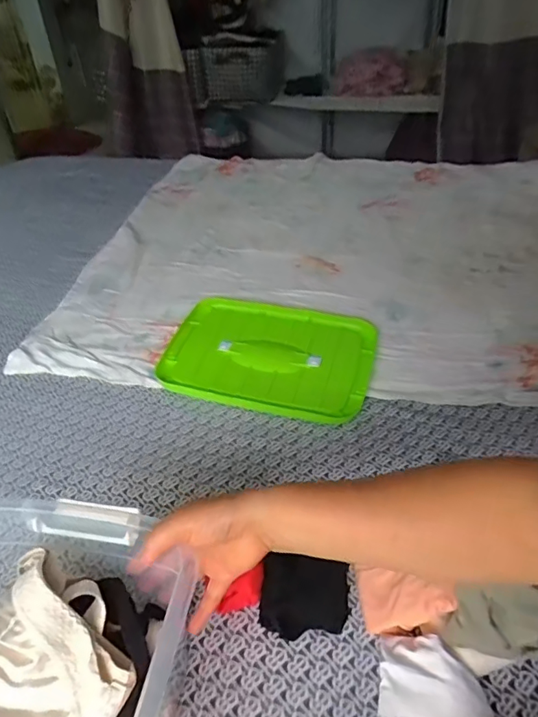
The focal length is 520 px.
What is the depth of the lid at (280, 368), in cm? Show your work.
Opposite edges: (168, 343), (371, 376)
Real size ≈ 34.5 cm
Size in the image = √((371 - 168)² + (376 - 343)²) = 206 px
Distance from the camera = focal length × real size / size in the image = 520 × 34.5 / 206 = 87.1 cm
